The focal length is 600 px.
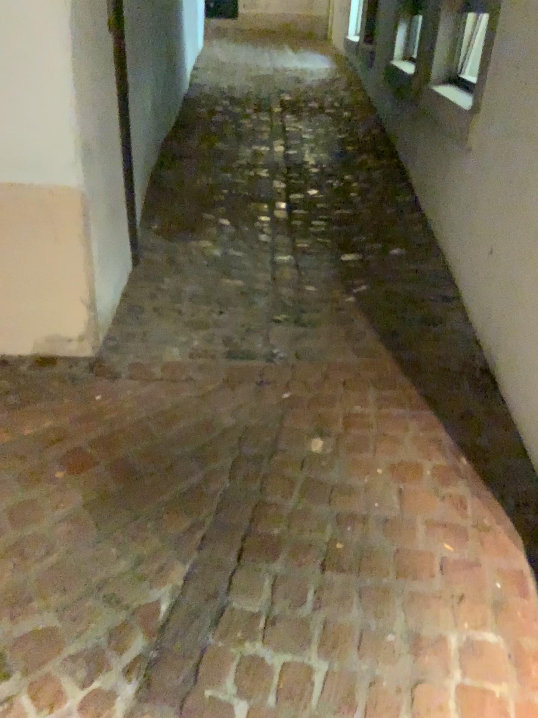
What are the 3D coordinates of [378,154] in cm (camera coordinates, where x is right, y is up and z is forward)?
(79, 141, 429)

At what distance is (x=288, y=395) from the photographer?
6.54 ft

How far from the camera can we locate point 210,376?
2051 millimetres

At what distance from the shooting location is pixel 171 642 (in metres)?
1.27

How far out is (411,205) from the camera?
3455 millimetres

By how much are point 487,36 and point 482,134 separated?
1.33ft

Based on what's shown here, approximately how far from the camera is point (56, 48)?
1611 millimetres

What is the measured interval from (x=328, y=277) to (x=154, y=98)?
69.1 inches

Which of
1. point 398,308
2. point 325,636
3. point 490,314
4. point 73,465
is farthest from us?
point 398,308

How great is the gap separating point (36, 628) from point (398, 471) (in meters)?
0.99

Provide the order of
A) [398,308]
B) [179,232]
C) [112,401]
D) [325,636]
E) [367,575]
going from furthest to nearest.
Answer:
[179,232]
[398,308]
[112,401]
[367,575]
[325,636]

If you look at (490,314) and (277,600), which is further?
(490,314)

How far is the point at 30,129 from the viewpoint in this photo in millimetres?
1690

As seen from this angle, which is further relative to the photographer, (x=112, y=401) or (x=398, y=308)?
(x=398, y=308)

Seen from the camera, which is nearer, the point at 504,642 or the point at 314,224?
the point at 504,642

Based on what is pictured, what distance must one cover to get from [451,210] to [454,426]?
1255 mm

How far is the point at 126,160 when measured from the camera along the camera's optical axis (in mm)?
2463

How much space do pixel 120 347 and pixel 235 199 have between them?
1.62m

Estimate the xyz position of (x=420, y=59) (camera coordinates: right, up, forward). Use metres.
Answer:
(0.93, 1.78, 3.65)

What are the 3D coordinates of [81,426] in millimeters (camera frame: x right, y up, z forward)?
(-548, -220, 1759)

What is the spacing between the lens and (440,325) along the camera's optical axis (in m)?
2.36

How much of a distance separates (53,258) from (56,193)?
201mm

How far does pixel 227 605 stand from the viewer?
134cm
